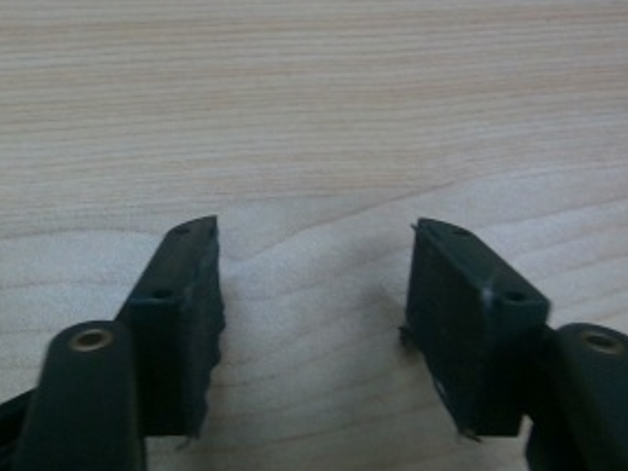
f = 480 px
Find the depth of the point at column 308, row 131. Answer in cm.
13.1 cm
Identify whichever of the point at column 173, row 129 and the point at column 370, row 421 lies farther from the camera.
the point at column 173, row 129
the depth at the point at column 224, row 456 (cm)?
9.2 cm
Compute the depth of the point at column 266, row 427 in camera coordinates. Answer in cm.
9.5 cm
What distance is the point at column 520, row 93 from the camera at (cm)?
14.5 cm
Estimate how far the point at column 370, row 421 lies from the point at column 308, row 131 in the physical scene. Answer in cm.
7.5 cm
